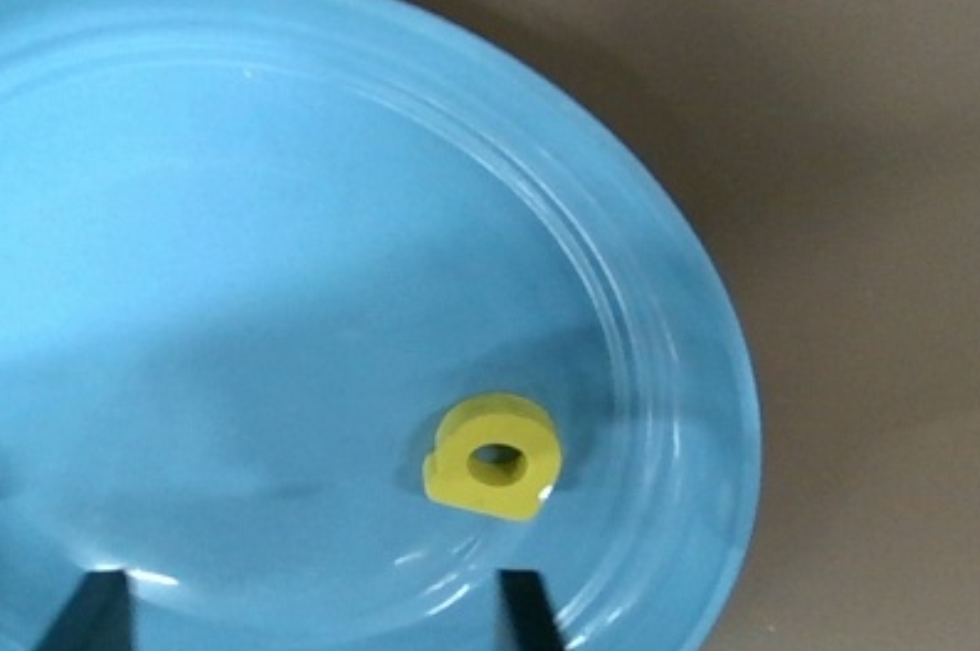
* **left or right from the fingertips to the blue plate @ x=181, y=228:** left
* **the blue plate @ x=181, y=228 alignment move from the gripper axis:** left: 1.0 inches, up: 2.6 inches
